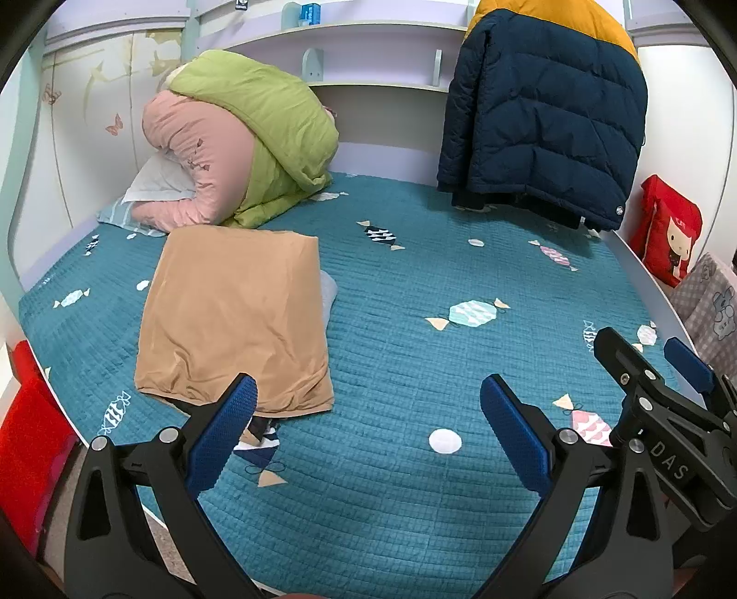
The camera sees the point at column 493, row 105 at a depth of 49 centimetres.
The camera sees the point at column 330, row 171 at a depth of 105 centimetres.
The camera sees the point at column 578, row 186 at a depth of 54 centimetres.
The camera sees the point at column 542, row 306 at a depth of 51 centimetres.
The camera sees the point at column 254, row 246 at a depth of 36 centimetres.
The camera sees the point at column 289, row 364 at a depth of 33 centimetres.
